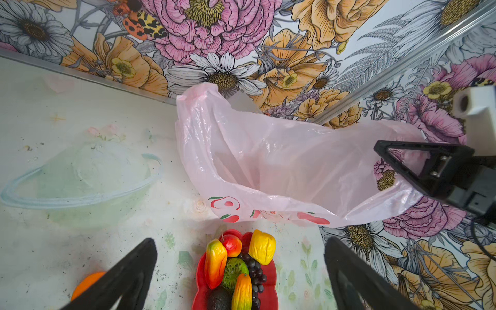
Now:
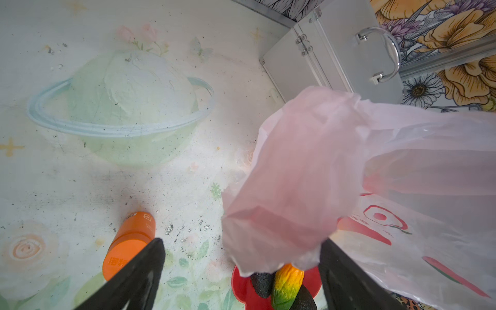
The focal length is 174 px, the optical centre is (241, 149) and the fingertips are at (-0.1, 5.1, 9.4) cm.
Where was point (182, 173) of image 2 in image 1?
[138, 228]
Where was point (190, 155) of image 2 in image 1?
[145, 212]
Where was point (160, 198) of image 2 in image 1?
[117, 254]
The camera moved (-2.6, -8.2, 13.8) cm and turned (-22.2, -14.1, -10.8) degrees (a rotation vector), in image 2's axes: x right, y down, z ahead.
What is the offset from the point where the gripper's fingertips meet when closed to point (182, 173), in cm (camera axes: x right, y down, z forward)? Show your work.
Same point in image 1: (138, 228)
Lens distortion: small, but non-square pixels can throw off triangulation
Depth: about 33.4 cm
Right of the camera: about -11.4 cm
Down from the camera: about 4.3 cm
From the fingertips = (right, down, depth) - fingertips = (-11.4, 4.3, 33.4) - (-0.1, 5.1, 9.4) = (-11.3, -0.8, 24.0) cm
Between the fingers? no
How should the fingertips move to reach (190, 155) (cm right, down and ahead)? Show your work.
Same point in image 1: (145, 212)
Lens distortion: small, but non-square pixels can throw off triangulation
Depth: about 34.2 cm
Right of the camera = (x - centre x) * depth / focal length = (190 - 241) * 34.2 / 174 = -10.0 cm
Down from the camera = (y - centre y) * depth / focal length = (155 - 149) * 34.2 / 174 = 1.2 cm
From the fingertips = (right, down, depth) - fingertips = (-10.0, 1.2, 34.2) - (-0.1, 5.1, 9.4) = (-9.9, -3.9, 24.8) cm
Between the fingers? no
